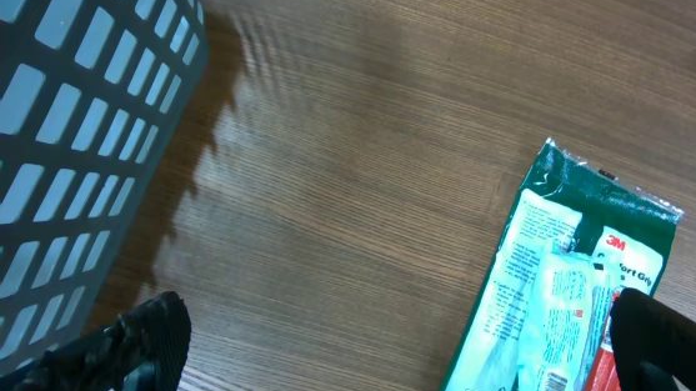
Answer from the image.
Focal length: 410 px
1. Which direction and how far sideways to align the fingertips with the green packet? [inches] Reply in plain English.
In the left-right direction, the green packet is displaced from the claw by 5.5 inches right.
2. Is the gripper going to be short of the green packet even after moving 20 inches in the direction it points?
No
